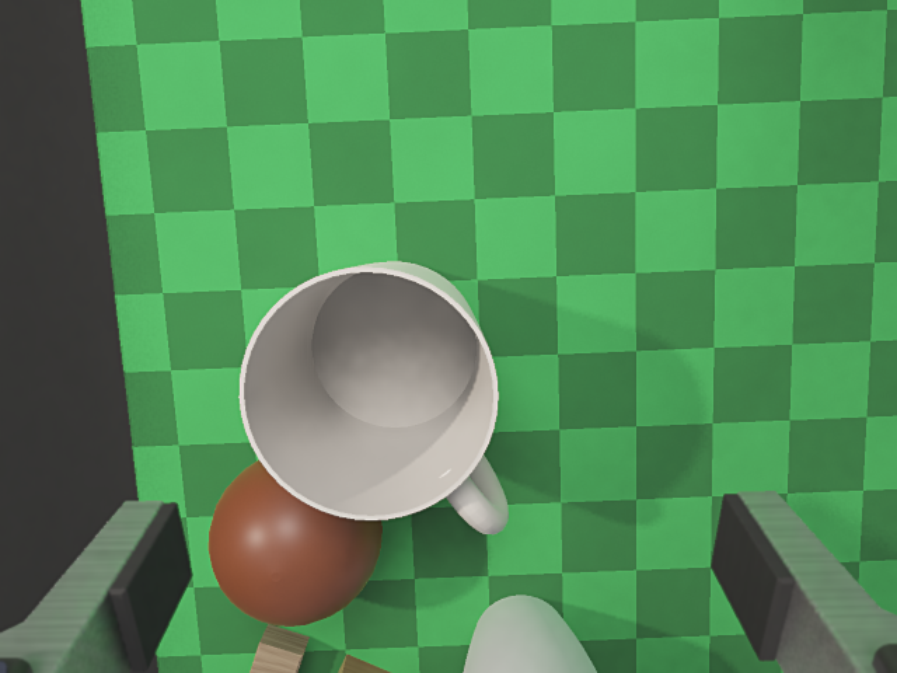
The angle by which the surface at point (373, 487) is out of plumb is 1 deg.
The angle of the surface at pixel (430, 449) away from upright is 1 deg.
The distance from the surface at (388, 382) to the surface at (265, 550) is 86 mm.
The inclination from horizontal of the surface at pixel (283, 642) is 89 deg.
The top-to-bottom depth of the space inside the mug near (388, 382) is 90 mm.
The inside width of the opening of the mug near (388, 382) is 73 mm.
